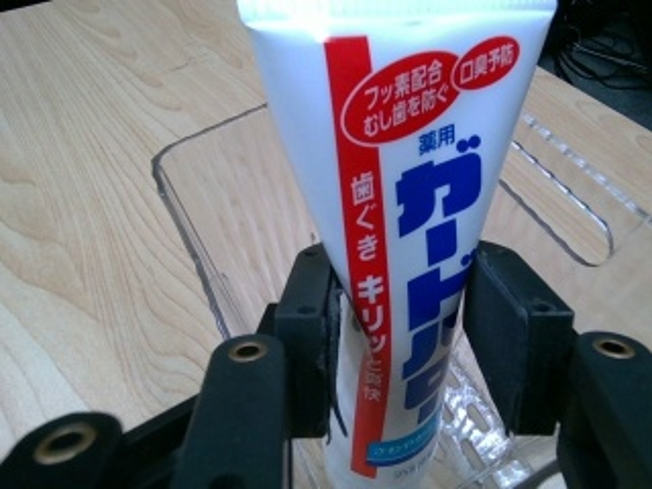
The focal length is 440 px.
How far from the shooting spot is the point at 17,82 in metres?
0.33

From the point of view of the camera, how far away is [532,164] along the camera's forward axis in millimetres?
260

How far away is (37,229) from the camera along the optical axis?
247mm

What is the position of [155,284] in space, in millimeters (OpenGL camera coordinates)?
(-82, -19, -223)

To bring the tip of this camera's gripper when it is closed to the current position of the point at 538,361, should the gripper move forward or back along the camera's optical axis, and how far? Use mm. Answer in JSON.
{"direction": "back", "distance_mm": 44}

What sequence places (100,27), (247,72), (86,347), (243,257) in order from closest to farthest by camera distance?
(243,257)
(86,347)
(247,72)
(100,27)

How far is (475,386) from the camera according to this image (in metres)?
0.18

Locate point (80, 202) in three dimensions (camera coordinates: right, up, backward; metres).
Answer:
(-0.135, 0.023, -0.258)

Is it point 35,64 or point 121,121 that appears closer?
point 121,121

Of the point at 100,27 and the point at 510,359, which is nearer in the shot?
the point at 510,359

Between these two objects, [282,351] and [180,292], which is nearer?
[282,351]

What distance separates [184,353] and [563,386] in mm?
168

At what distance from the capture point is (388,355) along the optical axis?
0.09m

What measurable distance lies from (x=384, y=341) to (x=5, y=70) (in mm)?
381

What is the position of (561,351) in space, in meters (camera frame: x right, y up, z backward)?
(0.037, -0.017, -0.066)

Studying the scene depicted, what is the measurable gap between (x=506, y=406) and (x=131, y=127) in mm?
290

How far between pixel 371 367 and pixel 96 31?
1.291 ft

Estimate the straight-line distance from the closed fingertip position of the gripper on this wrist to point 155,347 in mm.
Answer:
137

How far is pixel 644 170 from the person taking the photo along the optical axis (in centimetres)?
25.8

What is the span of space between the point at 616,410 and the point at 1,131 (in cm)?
35.7

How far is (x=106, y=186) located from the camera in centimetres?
26.5

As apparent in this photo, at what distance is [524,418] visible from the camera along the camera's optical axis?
0.07m

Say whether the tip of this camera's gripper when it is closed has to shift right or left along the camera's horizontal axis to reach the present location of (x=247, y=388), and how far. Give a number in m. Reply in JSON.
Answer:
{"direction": "left", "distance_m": 0.029}

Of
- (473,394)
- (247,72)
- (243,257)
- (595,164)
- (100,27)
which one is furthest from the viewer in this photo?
(100,27)

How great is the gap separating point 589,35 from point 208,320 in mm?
1771

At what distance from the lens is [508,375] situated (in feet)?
0.24

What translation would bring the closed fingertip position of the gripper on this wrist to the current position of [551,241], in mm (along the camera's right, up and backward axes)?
(101, 8, -114)
